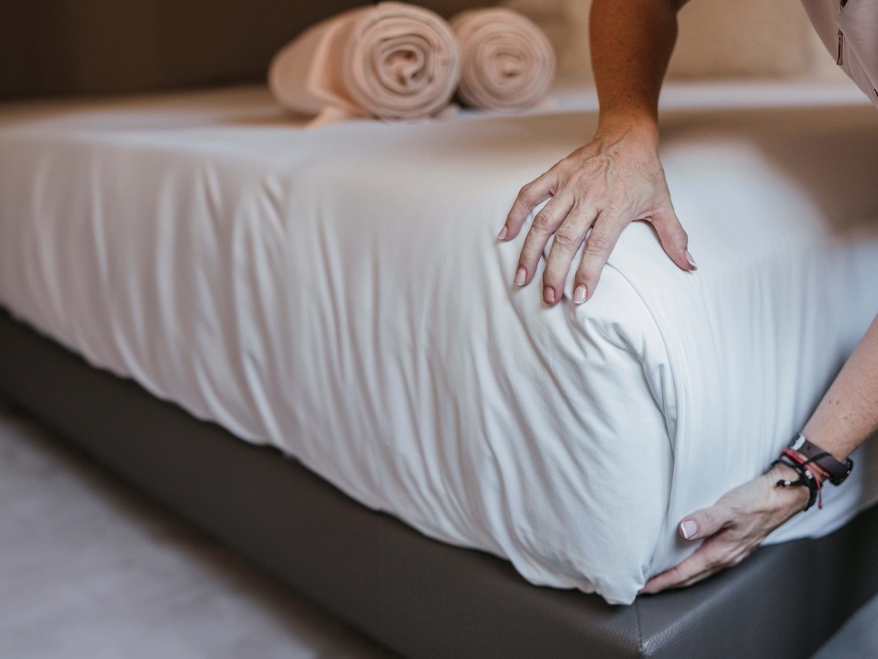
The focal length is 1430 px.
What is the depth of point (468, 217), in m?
1.134
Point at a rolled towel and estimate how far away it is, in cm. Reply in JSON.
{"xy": [502, 58], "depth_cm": 180.8}
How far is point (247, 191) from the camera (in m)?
1.372
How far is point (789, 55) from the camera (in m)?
1.993
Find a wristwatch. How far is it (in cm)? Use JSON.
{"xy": [822, 458], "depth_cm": 112.9}
